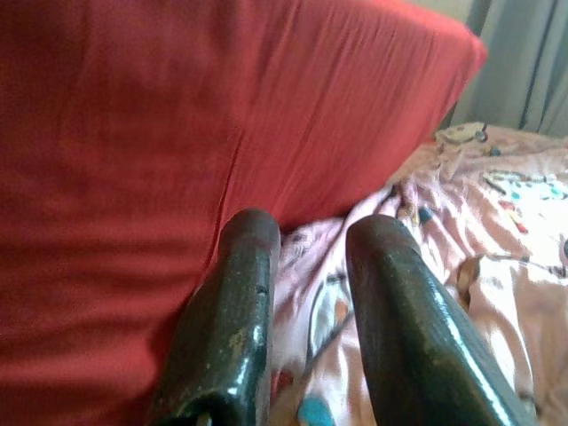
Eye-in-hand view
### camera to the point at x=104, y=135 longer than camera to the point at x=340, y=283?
No.

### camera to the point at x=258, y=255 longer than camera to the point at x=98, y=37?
No.

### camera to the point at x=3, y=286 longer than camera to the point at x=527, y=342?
No.

